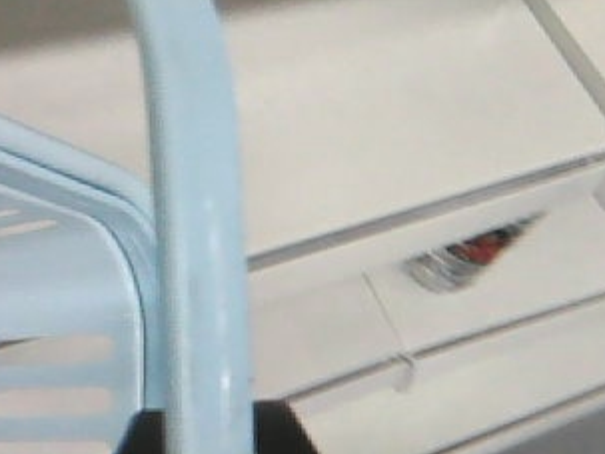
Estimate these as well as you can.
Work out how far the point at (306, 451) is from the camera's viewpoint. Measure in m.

Looks like 0.103 metres.

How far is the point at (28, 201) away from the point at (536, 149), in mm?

I'd say 387 millimetres.

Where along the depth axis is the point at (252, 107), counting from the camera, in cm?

That's 53.1 centimetres.

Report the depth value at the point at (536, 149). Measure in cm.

Roughly 58.7 centimetres from the viewpoint.

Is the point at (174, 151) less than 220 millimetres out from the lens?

Yes.

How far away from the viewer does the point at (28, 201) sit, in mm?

It's about 265 millimetres away.

